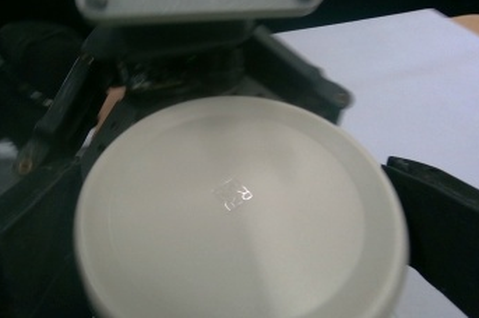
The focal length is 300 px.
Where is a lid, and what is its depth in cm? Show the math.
Position in the image: (239, 219)
Opposite edges: (78, 207), (398, 207)
Span in pixels = 398 - 78 = 320 px
Actual span ≈ 7.5 cm
Depth = focal length * actual span / span in pixels = 300 * 7.5 / 320 = 7.0 cm
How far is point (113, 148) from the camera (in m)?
0.083
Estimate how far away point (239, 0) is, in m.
0.075
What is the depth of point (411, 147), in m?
0.291
